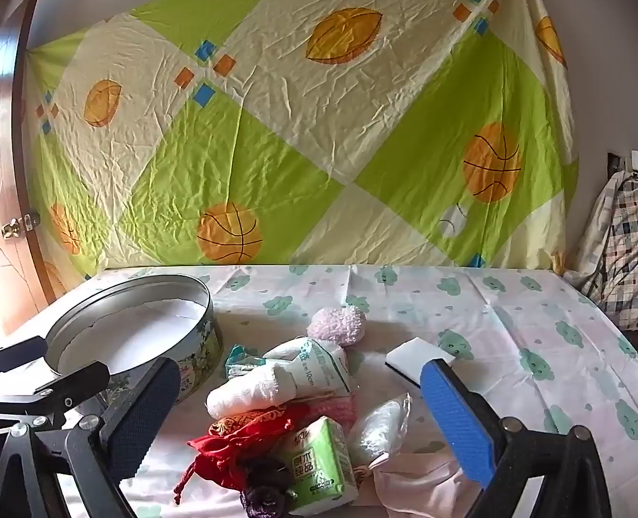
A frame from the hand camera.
- How far is pixel (133, 262) from me, looking through this camera?
- 64.8 cm
- How far is pixel (306, 415) located from pixel (333, 131)?
- 45.0 cm
- From the camera's point of view, which is nearer: pixel (117, 178) or pixel (306, 415)?
- pixel (306, 415)
